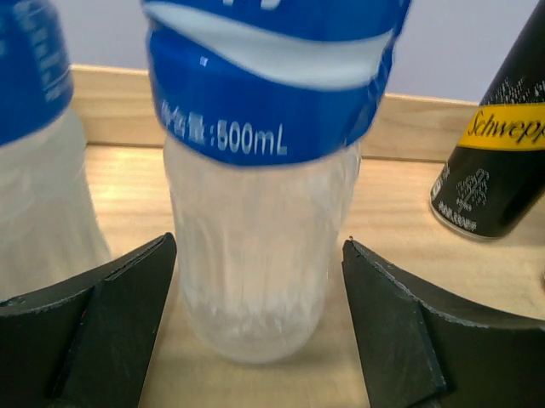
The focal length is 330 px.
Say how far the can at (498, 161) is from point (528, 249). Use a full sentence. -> The 3D distance between the can at (498, 161) and point (528, 249) comes to 7.6 centimetres.
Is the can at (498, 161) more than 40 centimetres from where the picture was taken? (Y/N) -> N
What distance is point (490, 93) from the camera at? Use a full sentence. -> The camera is separated from point (490, 93) by 18.8 centimetres.
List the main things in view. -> Two clear bottles, a black can, two dark gripper fingers, a wooden surface
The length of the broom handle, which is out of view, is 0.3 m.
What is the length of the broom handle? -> 0.3 m
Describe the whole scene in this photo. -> Two clear plastic bottles with blue and white labels stand on a light wooden surface, one in the middle between two dark gripper fingers and the other cut off at the left edge. A black can with a yellow band stands at the right. Behind them are a strip of wood and a pale greyish wall.
